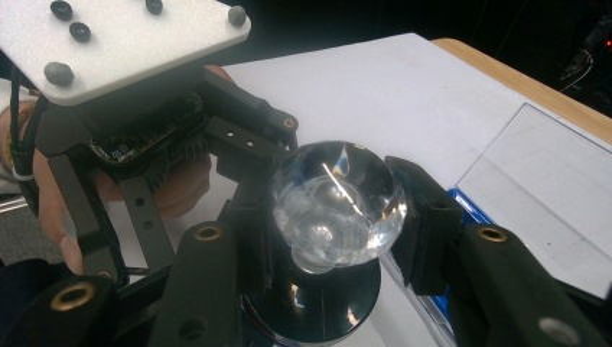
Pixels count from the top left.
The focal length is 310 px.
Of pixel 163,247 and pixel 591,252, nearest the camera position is pixel 163,247.
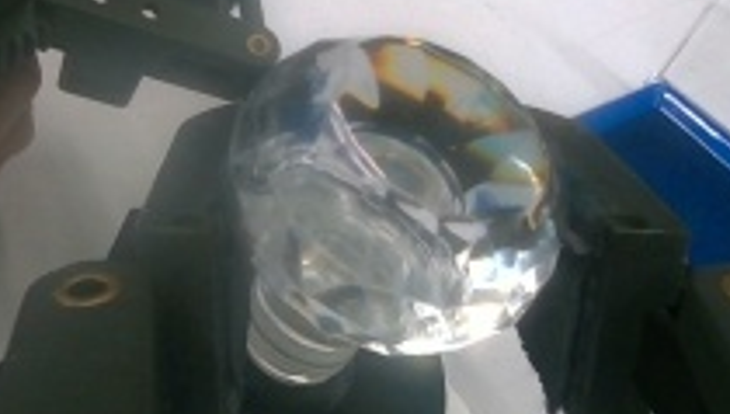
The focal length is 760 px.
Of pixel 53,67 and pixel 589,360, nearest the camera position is pixel 589,360.
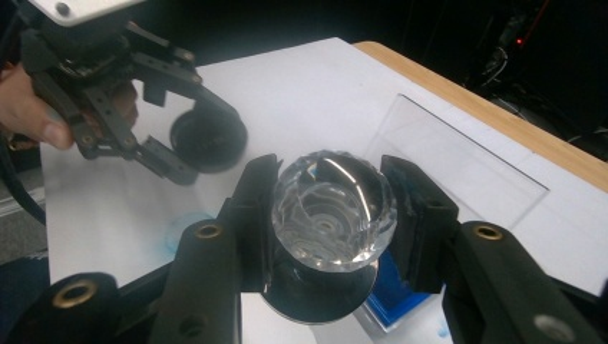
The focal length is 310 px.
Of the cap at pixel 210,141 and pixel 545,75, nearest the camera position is the cap at pixel 210,141.
